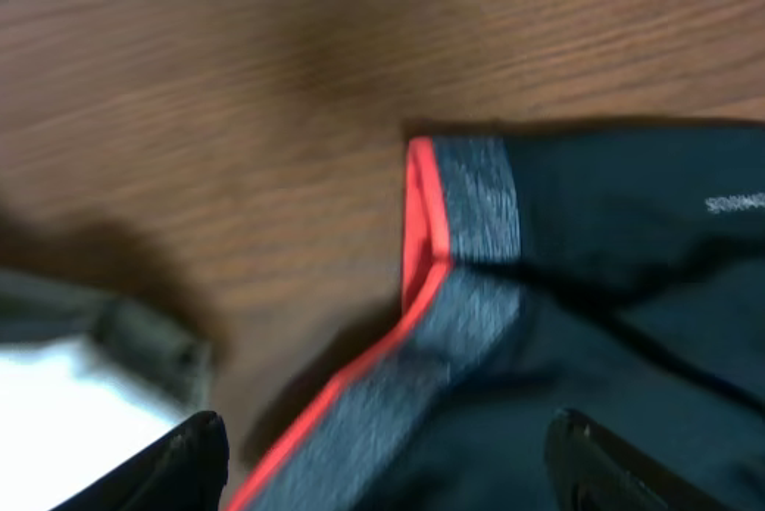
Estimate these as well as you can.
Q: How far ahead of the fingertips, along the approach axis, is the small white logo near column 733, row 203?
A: 17.8 cm
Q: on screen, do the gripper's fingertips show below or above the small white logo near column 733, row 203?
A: below
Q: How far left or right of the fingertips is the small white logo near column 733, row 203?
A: right by 18.9 cm
